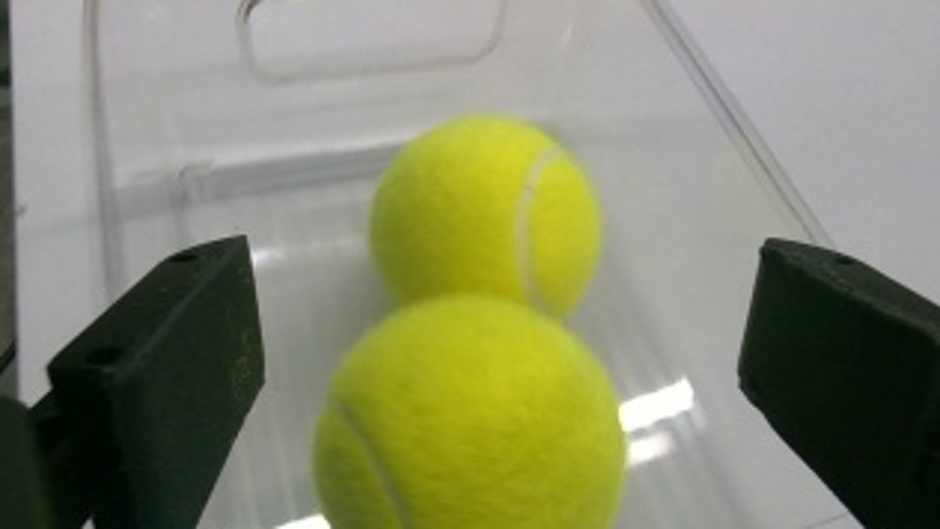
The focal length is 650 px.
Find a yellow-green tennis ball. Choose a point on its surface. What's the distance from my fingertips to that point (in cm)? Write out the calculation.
Where the fingertips would meet: at (489, 304), depth: about 10.8 cm
Yellow-green tennis ball: at (486, 221), depth: about 16.6 cm
Ahead = object depth - fingertip depth = 16.6 - 10.8 = 5.8 cm
Right of the fingertips: about 0.2 cm
Down from the fingertips: about -2.4 cm
Straight-line distance = sqrt(ahead^2 + right^2 + down^2) = sqrt(5.8^2 + 0.2^2 + (-2.4)^2) = 6.3 cm
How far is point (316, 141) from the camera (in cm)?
24.5
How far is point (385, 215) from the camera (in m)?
0.180
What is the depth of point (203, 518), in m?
0.176
